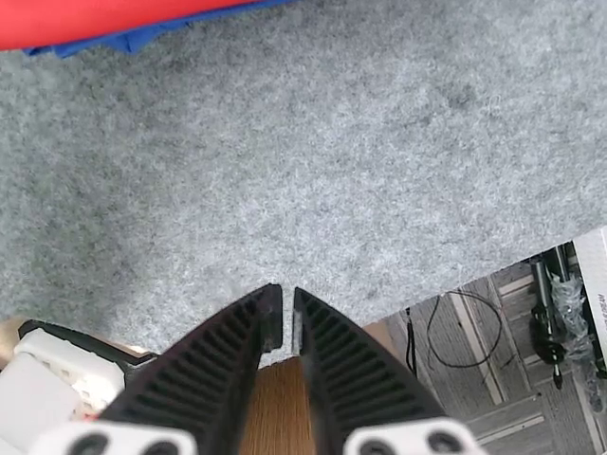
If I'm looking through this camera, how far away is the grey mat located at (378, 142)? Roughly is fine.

8 inches.

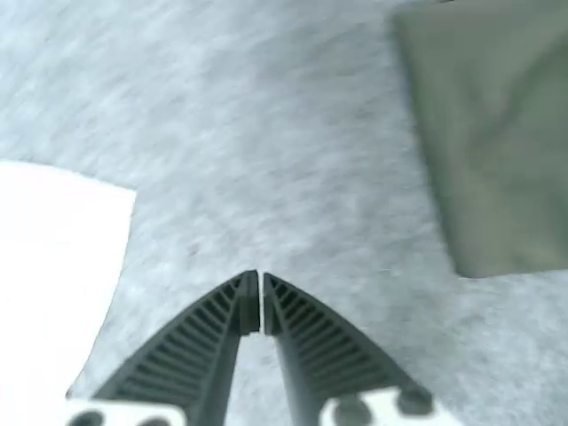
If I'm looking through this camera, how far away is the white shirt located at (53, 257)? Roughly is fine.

10 inches.

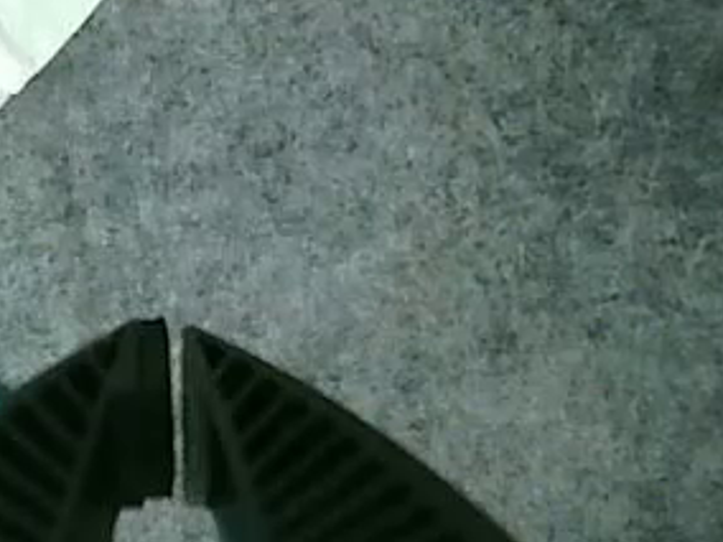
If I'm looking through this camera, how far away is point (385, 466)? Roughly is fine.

4 inches.

